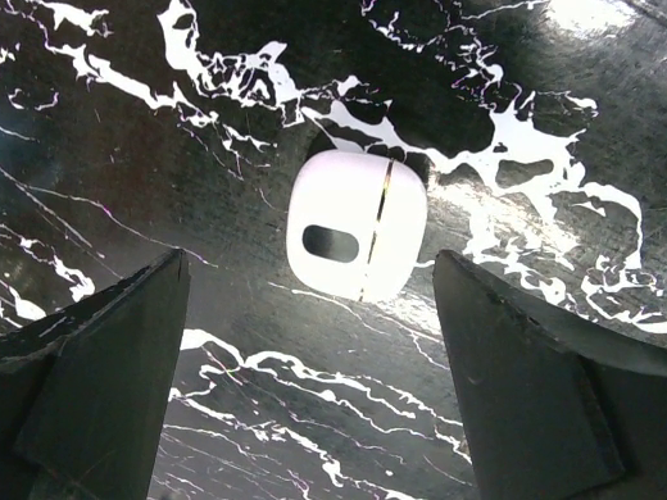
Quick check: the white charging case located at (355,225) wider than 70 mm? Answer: no
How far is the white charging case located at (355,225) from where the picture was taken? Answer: I'd say 0.157 m.
